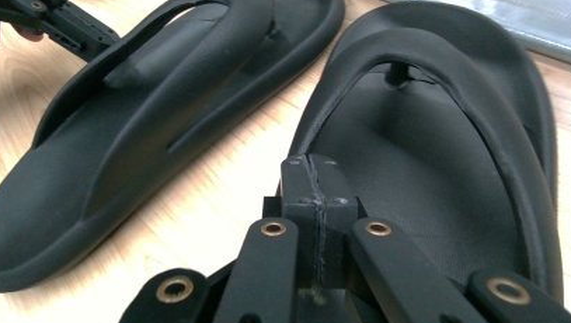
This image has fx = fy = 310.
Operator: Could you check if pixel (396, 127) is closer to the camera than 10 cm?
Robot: No.
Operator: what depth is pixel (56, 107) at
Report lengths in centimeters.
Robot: 19.3 cm.
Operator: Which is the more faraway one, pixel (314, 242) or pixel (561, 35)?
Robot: Pixel (561, 35).
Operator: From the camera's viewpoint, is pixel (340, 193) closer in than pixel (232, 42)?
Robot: Yes.
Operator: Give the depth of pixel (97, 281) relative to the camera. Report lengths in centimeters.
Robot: 17.3 cm.
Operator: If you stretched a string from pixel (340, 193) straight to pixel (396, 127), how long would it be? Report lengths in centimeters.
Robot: 9.0 cm.
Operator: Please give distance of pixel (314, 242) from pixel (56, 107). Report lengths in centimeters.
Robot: 20.0 cm.
